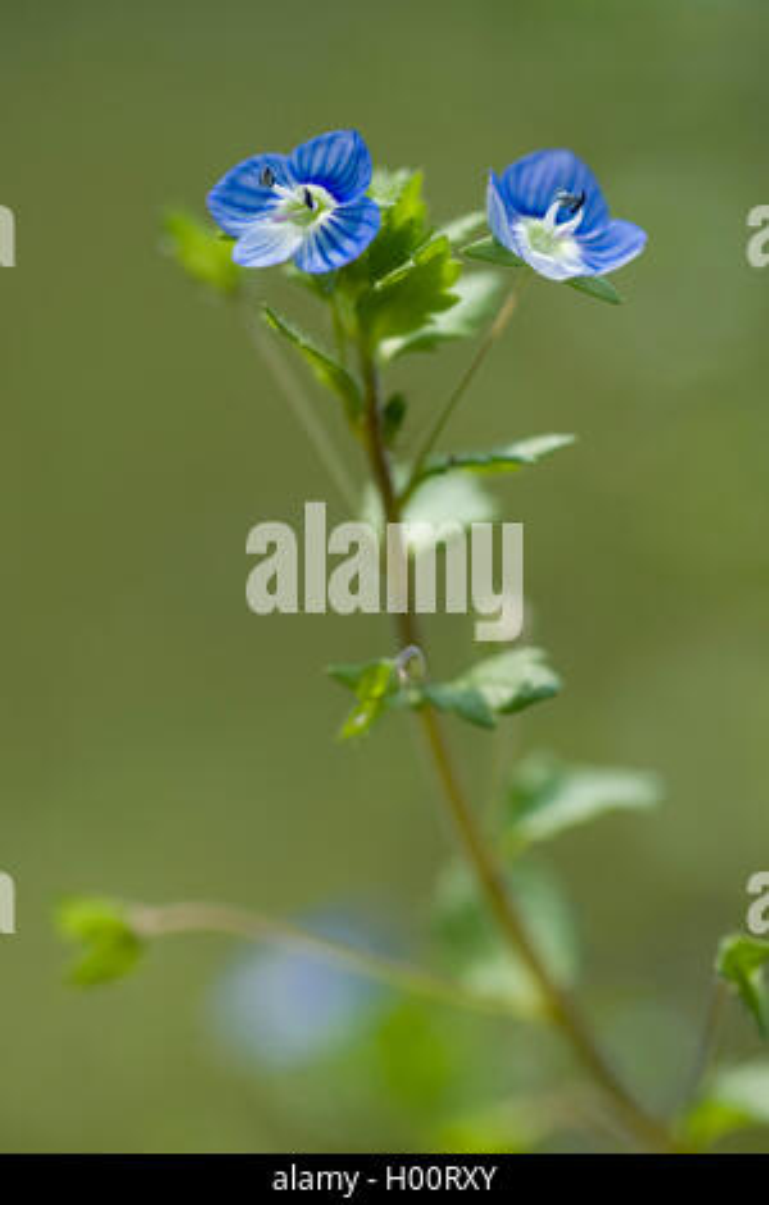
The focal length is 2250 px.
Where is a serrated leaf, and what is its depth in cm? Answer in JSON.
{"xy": [496, 457], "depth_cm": 14.9}
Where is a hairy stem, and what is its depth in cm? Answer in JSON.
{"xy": [470, 826], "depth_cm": 16.7}
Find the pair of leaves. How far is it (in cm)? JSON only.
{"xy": [454, 696], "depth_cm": 15.1}
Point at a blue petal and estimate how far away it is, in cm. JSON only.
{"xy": [549, 180], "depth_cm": 14.9}
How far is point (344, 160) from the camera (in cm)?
14.2
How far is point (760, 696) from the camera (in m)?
0.251
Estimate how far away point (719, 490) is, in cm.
24.7
